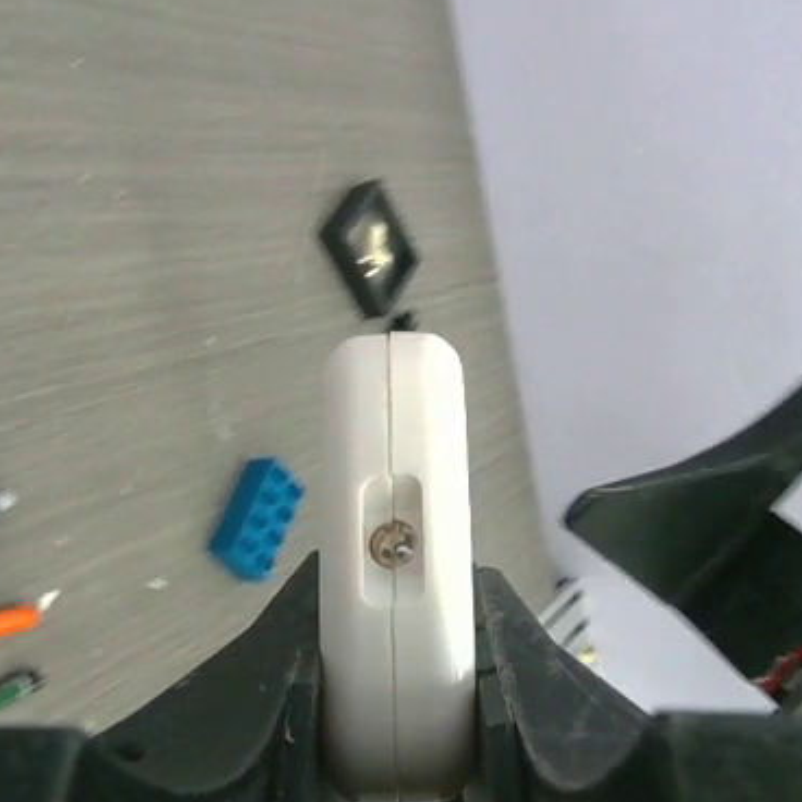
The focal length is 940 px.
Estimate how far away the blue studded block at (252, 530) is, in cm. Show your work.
Real size ≈ 7.0 cm
Opposite edges: (233, 574), (283, 462)
Apparent size = √((283 − 233)² + (574 − 462)²) = 123 px
Distance = focal length × real size / apparent size = 940 × 7.0 / 123 = 53.5 cm
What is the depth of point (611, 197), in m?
0.794
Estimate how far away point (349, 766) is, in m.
0.103
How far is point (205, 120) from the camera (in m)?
0.535
